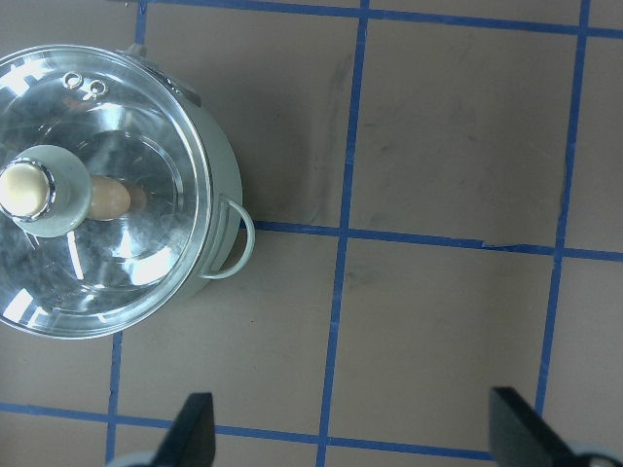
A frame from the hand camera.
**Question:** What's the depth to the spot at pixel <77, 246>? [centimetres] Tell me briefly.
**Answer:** Estimated at 44.8 centimetres.

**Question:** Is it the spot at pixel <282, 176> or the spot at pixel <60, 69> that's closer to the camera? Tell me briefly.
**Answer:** That would be the spot at pixel <60, 69>.

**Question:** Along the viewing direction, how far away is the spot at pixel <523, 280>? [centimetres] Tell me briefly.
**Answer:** It's 49.2 centimetres away.

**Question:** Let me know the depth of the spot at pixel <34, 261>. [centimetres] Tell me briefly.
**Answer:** Looks like 41.9 centimetres.

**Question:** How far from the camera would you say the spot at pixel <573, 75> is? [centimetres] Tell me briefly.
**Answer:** 47.8 centimetres or so.

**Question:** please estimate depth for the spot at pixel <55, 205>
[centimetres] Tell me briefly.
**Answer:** About 31.6 centimetres.

